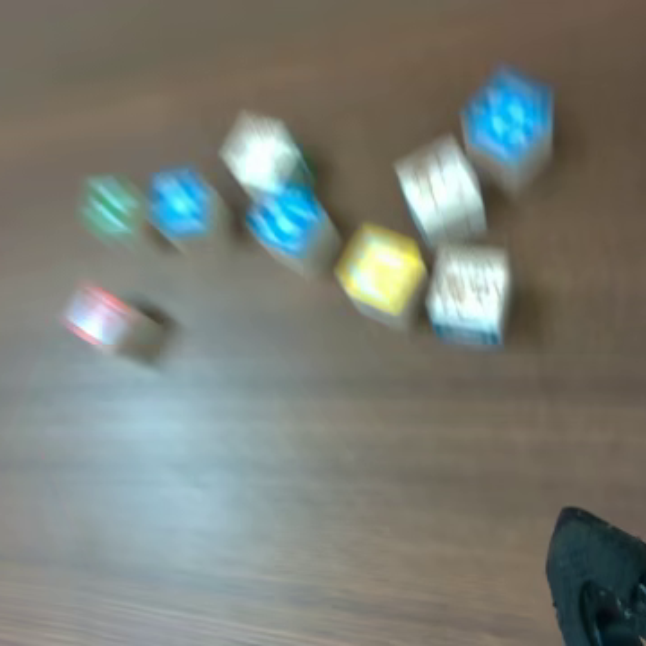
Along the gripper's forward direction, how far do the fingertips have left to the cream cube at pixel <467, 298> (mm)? 169 mm
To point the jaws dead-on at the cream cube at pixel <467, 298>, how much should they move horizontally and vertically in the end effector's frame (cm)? right by 8.7 cm, down by 2.7 cm
